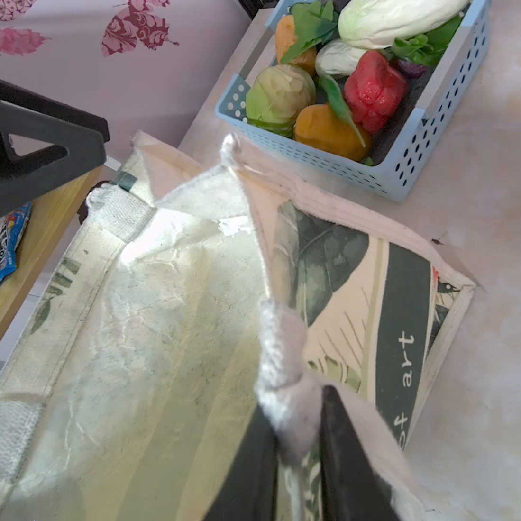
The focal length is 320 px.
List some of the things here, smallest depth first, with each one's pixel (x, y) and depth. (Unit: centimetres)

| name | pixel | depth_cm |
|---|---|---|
| red bell pepper | [375, 90] | 31.1 |
| green cabbage | [278, 94] | 39.5 |
| white eggplant | [337, 59] | 39.5 |

